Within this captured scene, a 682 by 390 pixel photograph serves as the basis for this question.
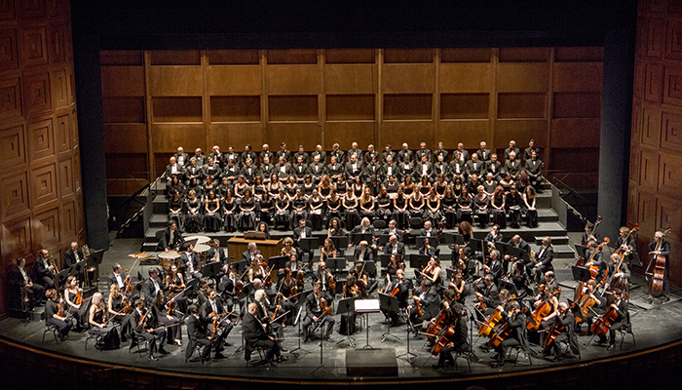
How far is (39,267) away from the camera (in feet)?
48.4

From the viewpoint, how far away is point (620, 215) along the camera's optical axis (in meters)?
17.6

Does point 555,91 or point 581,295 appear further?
point 555,91

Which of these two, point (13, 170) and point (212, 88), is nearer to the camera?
point (13, 170)

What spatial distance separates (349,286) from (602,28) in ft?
27.0

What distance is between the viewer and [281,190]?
59.0 ft

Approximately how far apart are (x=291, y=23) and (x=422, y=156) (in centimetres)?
494

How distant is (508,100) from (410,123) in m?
2.75

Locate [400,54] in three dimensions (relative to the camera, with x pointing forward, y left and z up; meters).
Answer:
(21.20, -1.63, 3.83)

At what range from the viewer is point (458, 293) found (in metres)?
13.3

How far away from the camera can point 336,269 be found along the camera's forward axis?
48.4 feet

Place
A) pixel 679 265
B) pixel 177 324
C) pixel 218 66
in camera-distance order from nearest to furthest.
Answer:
pixel 177 324
pixel 679 265
pixel 218 66

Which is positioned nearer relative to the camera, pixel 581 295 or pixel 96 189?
pixel 581 295

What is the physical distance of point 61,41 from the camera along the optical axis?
1638cm

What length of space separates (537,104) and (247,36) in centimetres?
890

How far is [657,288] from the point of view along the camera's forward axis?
592 inches

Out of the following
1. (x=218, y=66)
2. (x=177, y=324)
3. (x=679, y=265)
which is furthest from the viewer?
(x=218, y=66)

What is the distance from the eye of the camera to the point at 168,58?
20953mm

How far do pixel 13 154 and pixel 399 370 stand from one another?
28.0 feet

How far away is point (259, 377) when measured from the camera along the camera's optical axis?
11141mm

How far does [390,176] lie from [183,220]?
4946 mm

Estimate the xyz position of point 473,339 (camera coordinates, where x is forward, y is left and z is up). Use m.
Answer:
(13.12, -2.22, -2.43)

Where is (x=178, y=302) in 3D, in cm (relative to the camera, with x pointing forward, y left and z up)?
(1373, 286, -190)
